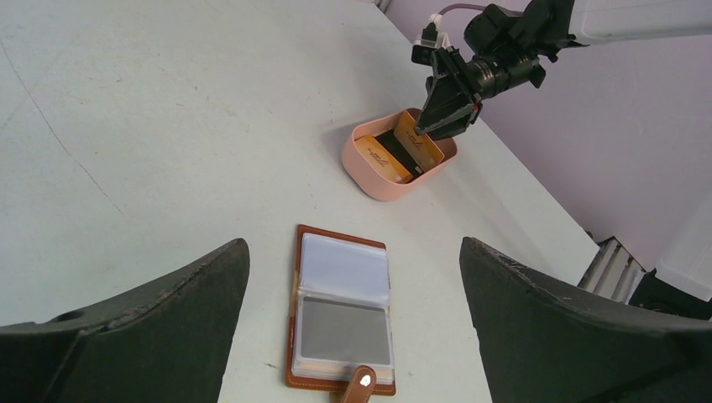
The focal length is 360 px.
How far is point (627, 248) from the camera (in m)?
0.690
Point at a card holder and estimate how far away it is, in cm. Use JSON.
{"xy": [339, 339], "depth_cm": 31.8}
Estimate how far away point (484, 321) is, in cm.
12.1
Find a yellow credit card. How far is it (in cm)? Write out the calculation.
Pixel: (419, 144)
Edges: (399, 121), (435, 165)
Size in pixels = √((435 − 399)² + (165 − 121)²) = 57 px
True size ≈ 8.2 cm
Distance from the camera = focal length × true size ÷ size in pixels = 360 × 8.2 ÷ 57 = 51.8 cm
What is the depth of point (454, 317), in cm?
40.7
